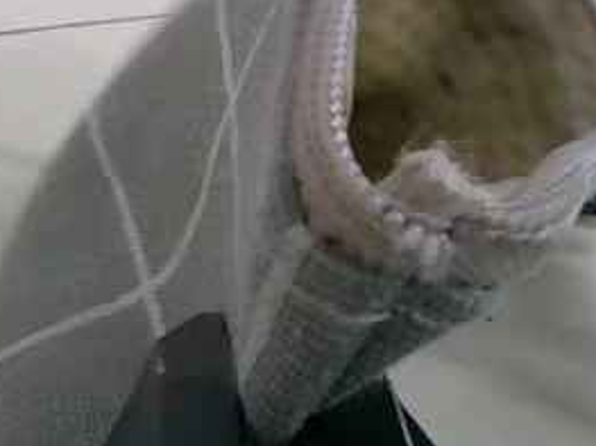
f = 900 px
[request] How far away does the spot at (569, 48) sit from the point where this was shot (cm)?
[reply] Around 11.4 cm.
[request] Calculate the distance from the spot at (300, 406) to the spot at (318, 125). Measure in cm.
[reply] Somewhere around 2.1 cm.
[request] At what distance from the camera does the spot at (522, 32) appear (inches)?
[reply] 4.6 in from the camera.
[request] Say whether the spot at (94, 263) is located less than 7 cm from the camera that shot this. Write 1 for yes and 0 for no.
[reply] 0
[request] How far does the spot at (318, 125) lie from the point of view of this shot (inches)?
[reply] It's 2.6 in away.
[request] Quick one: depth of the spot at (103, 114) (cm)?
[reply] I'd estimate 15.5 cm.
